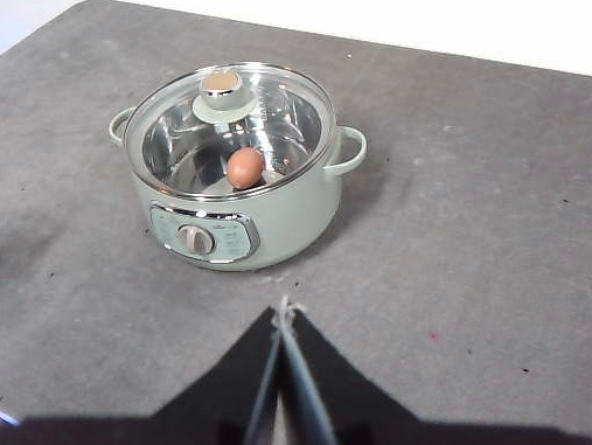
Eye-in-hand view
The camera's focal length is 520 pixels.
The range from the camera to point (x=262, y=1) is 38.7 in.
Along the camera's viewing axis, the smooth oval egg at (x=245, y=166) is 24.7 in out.
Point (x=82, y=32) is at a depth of 40.9 in.
